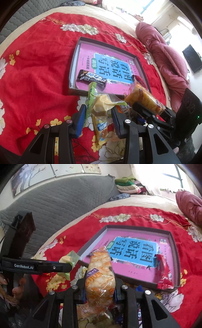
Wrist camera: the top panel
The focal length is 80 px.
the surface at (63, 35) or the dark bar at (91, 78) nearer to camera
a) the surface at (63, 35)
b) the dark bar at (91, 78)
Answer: b) the dark bar at (91, 78)
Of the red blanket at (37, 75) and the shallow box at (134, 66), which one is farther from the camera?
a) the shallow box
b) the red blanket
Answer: a) the shallow box
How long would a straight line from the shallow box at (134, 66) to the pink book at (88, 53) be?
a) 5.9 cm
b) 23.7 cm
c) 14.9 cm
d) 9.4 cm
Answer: b) 23.7 cm
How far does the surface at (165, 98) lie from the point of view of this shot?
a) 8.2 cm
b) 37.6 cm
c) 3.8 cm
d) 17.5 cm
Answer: b) 37.6 cm
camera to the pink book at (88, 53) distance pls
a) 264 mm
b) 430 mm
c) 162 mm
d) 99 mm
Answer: a) 264 mm
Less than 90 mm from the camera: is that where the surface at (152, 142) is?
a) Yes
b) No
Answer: a) Yes
